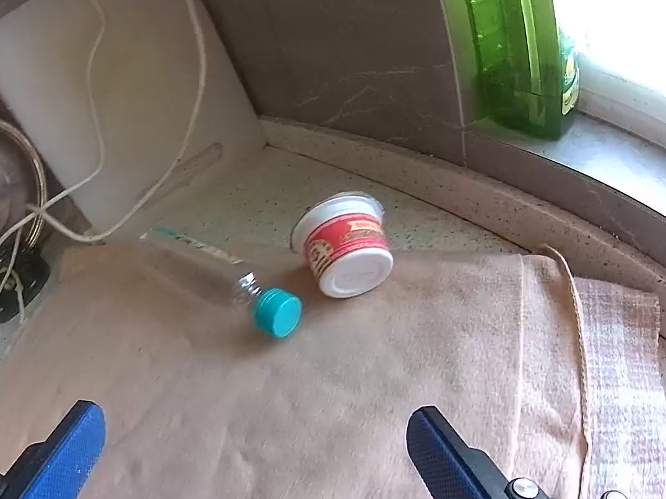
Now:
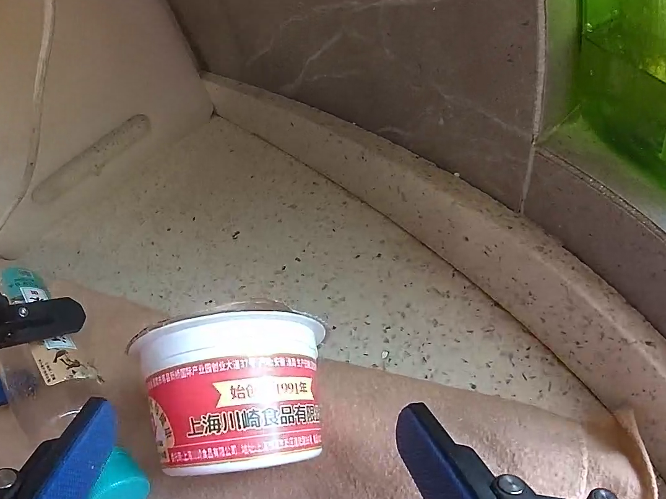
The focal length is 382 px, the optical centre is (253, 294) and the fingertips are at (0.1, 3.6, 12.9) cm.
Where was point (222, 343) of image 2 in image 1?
[348, 208]
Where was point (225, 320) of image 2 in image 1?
[348, 199]
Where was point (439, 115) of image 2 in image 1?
[419, 126]
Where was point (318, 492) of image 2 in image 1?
[392, 297]
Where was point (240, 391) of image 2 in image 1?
[359, 224]
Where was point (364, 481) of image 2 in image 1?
[416, 285]
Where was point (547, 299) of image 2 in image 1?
[486, 203]
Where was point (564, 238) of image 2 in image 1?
[487, 172]
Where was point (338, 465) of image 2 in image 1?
[399, 284]
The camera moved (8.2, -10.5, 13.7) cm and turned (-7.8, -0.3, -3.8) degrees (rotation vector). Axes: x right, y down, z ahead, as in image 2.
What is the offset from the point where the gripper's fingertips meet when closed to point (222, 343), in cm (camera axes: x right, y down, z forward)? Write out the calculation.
Match in image 1: (348, 208)
Lens distortion: small
With the camera's turn undone = (348, 208) rotated by (7.8, 0.3, 3.8) degrees = (361, 158)
Parallax in y = 158 − 343 = -185 px
Pixels from centre = 158 − 294 = -136 px
Depth = (focal length × move down − pixels from centre × move ahead) ÷ parallax = (382 × (-10.5) − (-136) × 13.7) ÷ (-185) = (-4011 − (-1863.2)) ÷ (-185) = -2147.8 ÷ (-185) = 11.6 cm
Right of the camera = (x − centre x) × depth ÷ focal length = (222 − 253) × 11.6 ÷ 382 = -0.9 cm
Down from the camera = (y − centre y) × depth ÷ focal length = (343 − 294) × 11.6 ÷ 382 = 1.5 cm
Offset = (right, down, depth) − fingertips = (-0.9, 1.5, 11.6) − (0.1, 3.6, 12.9) = (-1.0, -2.1, -1.3) cm
Between the fingers? no
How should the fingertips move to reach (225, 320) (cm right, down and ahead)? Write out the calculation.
Match in image 1: (348, 199)
Lens distortion: small
With the camera's turn undone = (348, 199) rotated by (7.8, 0.3, 3.8) degrees = (362, 148)
Parallax in y = 148 − 320 = -172 px
Pixels from centre = 148 − 294 = -146 px
Depth = (focal length × move down − pixels from centre × move ahead) ÷ parallax = (382 × (-10.5) − (-146) × 13.7) ÷ (-172) = (-4011 − (-2000.2)) ÷ (-172) = -2010.8 ÷ (-172) = 11.7 cm
Right of the camera = (x − centre x) × depth ÷ focal length = (225 − 253) × 11.7 ÷ 382 = -0.9 cm
Down from the camera = (y − centre y) × depth ÷ focal length = (320 − 294) × 11.7 ÷ 382 = 0.8 cm
Offset = (right, down, depth) − fingertips = (-0.9, 0.8, 11.7) − (0.1, 3.6, 12.9) = (-1.0, -2.8, -1.2) cm
Between the fingers? no
